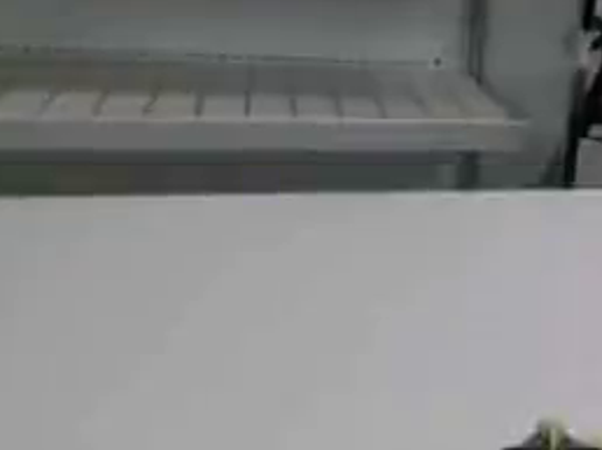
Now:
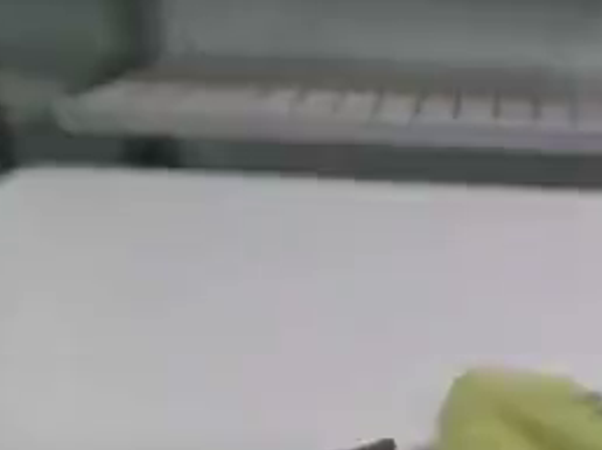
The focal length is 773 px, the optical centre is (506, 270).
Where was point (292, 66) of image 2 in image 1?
[35, 62]
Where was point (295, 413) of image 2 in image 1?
out of view
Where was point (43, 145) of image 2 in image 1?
out of view
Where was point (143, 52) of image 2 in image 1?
out of view
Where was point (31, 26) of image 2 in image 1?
out of view
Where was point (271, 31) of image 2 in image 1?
[4, 20]
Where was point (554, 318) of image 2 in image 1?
[397, 357]
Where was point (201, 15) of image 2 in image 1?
out of view
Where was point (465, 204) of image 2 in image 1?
[267, 218]
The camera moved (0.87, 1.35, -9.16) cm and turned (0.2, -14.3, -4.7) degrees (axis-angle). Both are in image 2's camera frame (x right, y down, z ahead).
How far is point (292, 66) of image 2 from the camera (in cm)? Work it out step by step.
Match in image 1: (35, 62)
Lens distortion: small
Corrected for the turn = (35, 62) rotated by (-0.2, 14.3, 4.7) degrees = (285, 60)
Disparity in x = 285 − 292 = -7 px, too small to triangulate
Depth ≈ 132.5 cm
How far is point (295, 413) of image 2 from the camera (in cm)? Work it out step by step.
Match in image 1: out of view, so can't triangulate
Depth ≈ 35.8 cm
